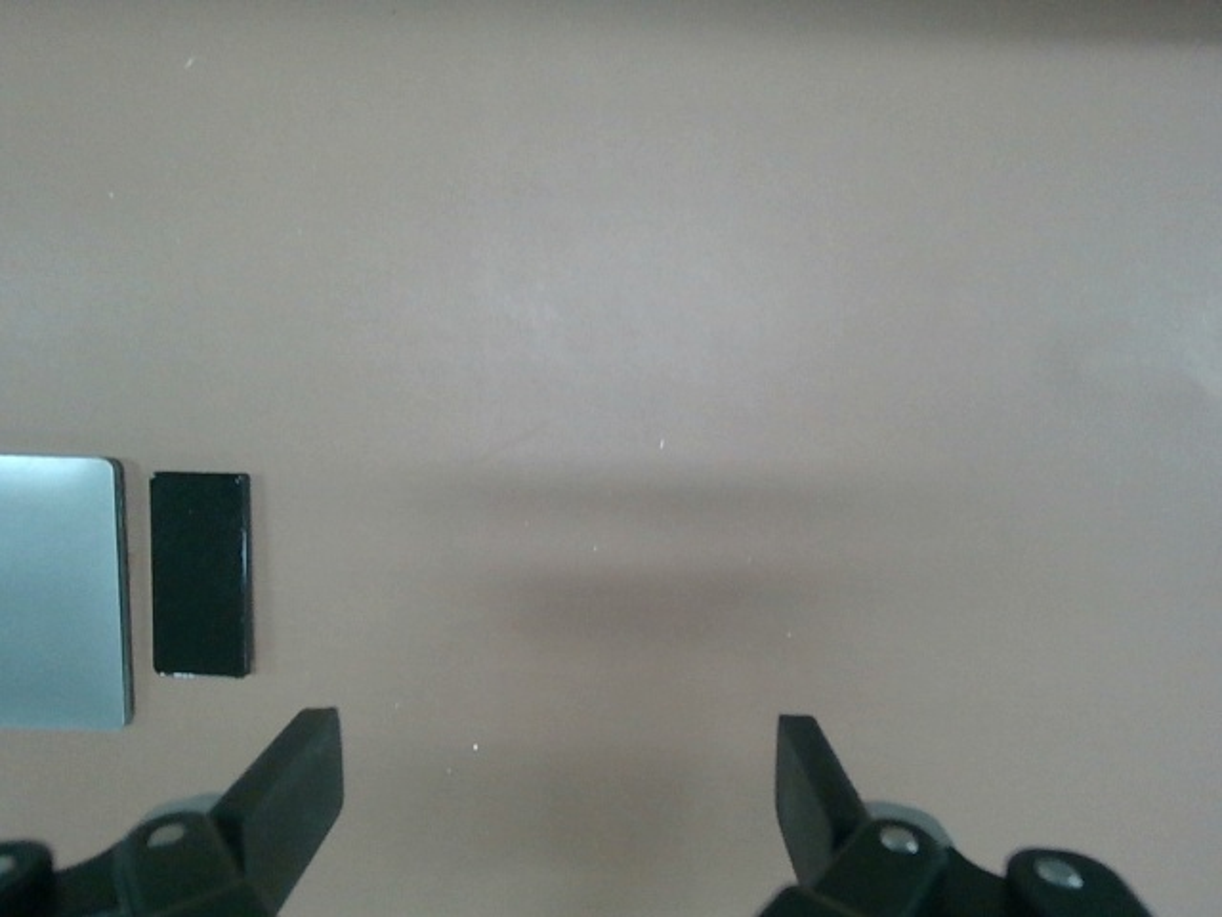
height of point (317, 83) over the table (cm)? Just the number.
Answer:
0.0
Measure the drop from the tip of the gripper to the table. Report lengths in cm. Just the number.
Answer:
39.3
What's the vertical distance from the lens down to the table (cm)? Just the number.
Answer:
55.0
